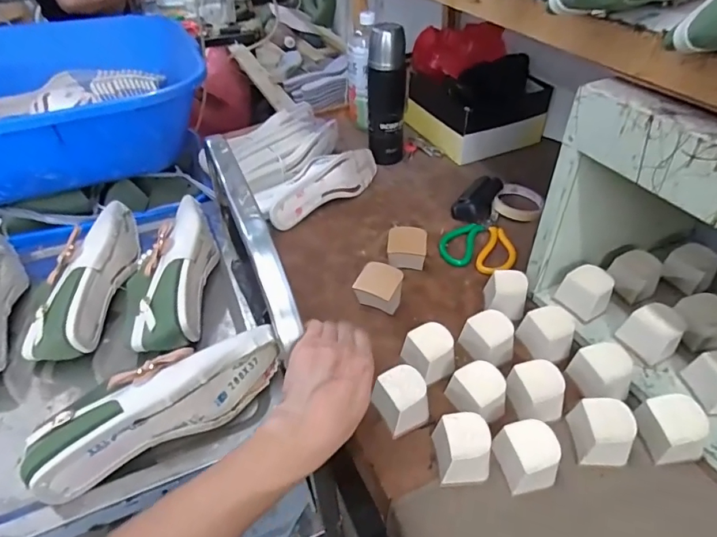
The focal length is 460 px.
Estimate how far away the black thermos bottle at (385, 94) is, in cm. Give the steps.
Opposite edges: (387, 22), (386, 164)
Actual size ~ 25.6 cm
Apparent size = sqrt((387 - 386)**2 + (164 - 22)**2) = 142 px
Distance = focal length * actual size / apparent size = 460 * 25.6 / 142 = 82.9 cm
